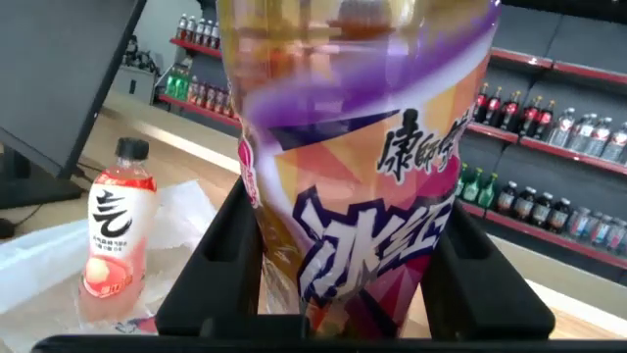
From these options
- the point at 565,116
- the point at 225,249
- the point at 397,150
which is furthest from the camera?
the point at 565,116

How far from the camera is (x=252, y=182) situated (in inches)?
3.07

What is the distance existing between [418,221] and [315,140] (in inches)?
1.24

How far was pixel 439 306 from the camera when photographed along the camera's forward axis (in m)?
0.081

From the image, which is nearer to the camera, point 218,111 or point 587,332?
point 587,332

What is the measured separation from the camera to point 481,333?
0.062m

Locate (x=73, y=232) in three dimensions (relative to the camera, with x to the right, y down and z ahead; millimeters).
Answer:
(-277, 64, 368)

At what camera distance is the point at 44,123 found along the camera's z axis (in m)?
0.452

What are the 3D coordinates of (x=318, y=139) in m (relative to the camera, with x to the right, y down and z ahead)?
(0.001, -0.007, 0.063)

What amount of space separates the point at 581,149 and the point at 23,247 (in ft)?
6.283

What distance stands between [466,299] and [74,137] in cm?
49.9

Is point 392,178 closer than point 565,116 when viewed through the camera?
Yes

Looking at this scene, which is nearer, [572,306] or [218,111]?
[572,306]

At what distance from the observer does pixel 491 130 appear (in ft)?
5.131

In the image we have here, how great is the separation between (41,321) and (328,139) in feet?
1.354

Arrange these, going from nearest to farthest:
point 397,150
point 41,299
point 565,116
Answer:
point 397,150 < point 41,299 < point 565,116

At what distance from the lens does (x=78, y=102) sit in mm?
427

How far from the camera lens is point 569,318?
0.415 meters

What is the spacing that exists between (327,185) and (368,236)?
0.016 metres

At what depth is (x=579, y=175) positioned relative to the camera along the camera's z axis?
159.8cm

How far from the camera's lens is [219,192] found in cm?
62.1

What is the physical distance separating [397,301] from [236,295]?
4.5 centimetres

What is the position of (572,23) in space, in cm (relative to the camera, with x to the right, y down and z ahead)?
(125.4, -74.8, 153.8)
